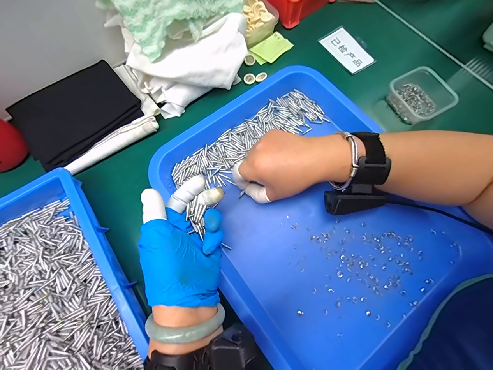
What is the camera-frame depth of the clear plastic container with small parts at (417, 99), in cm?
34.7
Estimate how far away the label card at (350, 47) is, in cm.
39.3
